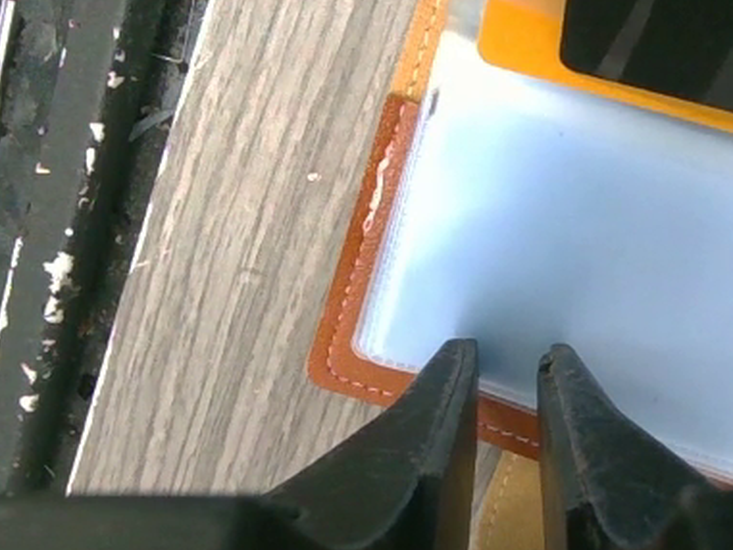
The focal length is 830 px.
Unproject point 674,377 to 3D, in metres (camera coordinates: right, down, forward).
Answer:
(0.055, 0.018, 0.141)

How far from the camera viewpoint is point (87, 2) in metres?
0.141

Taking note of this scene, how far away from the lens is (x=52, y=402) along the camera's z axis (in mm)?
177

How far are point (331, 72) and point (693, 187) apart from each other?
0.062m

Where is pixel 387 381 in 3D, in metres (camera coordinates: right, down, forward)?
(0.005, 0.020, 0.157)

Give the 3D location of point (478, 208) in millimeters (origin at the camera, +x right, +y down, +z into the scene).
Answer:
(19, -11, 136)

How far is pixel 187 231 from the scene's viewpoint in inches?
6.10

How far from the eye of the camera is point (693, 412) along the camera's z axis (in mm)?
143

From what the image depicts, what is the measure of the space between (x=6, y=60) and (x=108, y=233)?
1.29 inches

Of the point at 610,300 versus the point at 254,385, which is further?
the point at 254,385

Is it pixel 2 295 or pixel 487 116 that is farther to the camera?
pixel 2 295

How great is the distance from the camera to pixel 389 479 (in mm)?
84

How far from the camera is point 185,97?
14.5 centimetres

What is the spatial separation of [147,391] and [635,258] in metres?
0.096

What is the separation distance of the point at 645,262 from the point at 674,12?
4.6 centimetres

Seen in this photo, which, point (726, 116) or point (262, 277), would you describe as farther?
point (262, 277)

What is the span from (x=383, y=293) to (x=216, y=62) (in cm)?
4.7

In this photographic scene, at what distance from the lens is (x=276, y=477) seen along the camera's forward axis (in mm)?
174

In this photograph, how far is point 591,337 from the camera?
14.2cm

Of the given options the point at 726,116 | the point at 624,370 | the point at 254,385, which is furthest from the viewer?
the point at 254,385

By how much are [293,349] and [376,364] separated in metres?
0.017

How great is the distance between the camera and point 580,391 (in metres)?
0.110

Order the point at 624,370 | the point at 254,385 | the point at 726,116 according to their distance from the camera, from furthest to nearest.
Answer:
the point at 254,385
the point at 624,370
the point at 726,116
